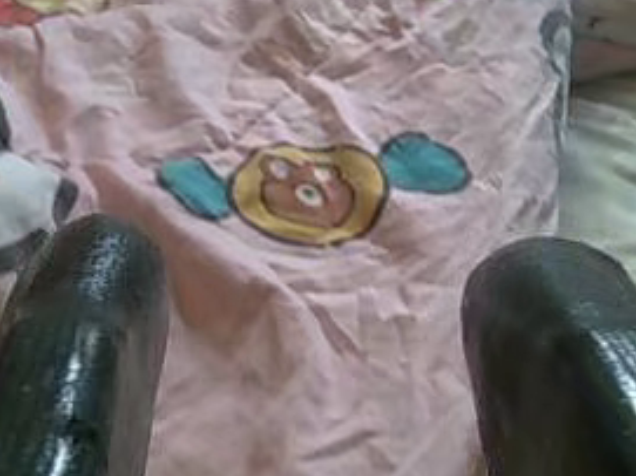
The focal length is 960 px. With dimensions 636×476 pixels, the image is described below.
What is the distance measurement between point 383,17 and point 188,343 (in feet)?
0.82

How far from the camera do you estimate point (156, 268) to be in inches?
3.97

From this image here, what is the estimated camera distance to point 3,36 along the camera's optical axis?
1.668 feet

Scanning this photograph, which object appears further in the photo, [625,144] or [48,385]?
[625,144]

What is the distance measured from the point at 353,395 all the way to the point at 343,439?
2.1 cm

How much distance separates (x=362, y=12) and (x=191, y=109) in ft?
0.41

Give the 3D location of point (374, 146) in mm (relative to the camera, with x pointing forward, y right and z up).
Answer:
(457, 26, 44)

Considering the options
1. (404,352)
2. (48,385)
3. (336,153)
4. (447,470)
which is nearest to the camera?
(48,385)

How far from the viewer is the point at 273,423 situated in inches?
13.28

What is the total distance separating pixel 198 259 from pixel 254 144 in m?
0.09

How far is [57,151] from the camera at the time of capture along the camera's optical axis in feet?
1.43

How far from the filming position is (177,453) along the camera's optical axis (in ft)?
1.08

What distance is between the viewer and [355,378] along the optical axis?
0.35 metres

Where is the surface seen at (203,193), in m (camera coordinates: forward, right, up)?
(0.424, -0.053, 0.020)

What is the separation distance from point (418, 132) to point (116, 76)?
6.45 inches

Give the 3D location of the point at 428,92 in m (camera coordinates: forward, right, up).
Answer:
(0.480, 0.054, 0.073)

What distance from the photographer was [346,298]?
1.263 ft

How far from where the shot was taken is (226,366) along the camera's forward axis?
359 mm

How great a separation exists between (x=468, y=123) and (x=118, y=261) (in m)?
0.38

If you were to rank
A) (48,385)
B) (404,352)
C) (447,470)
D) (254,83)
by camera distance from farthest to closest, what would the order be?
(254,83), (404,352), (447,470), (48,385)

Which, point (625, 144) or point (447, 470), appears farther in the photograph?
point (625, 144)

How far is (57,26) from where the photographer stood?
0.53m

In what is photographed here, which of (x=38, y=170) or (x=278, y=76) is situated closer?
(x=38, y=170)
